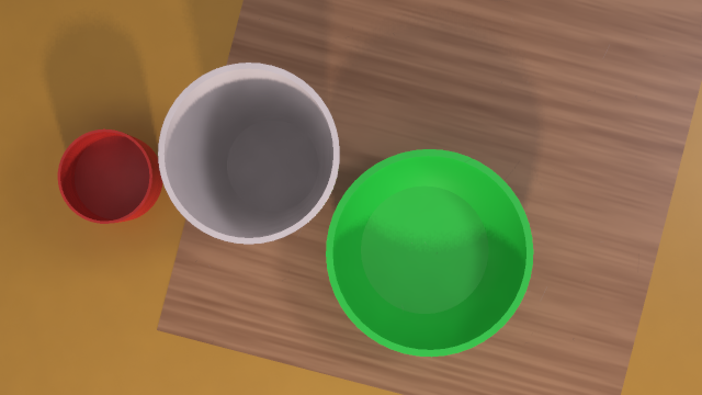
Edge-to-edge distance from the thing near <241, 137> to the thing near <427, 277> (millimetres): 10 mm
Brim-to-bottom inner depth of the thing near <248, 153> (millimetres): 137 mm
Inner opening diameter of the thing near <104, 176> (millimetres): 54 mm
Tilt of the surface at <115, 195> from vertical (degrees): 90°
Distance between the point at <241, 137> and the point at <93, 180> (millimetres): 97 mm
